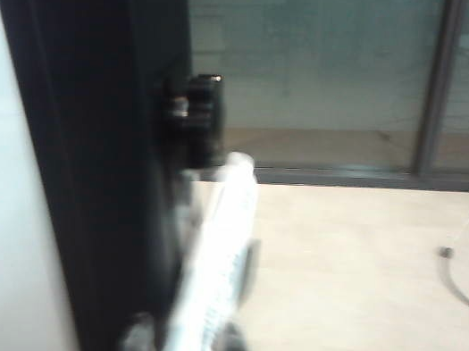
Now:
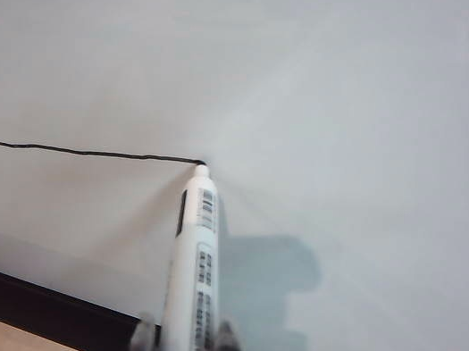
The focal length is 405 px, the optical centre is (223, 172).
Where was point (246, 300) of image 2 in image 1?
out of view
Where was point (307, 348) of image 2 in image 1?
out of view
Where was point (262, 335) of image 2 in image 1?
out of view
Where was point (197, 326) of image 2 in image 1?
moved
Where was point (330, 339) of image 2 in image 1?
out of view
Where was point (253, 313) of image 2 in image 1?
out of view
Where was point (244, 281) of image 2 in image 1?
out of view
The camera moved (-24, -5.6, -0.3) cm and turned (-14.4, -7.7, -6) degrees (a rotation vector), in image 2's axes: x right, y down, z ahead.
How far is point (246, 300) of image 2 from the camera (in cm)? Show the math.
Match in image 1: out of view, so can't triangulate
Depth by eye ~ 26.1 cm
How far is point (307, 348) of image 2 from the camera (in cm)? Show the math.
Match in image 1: out of view, so can't triangulate
Depth by eye ~ 26.9 cm
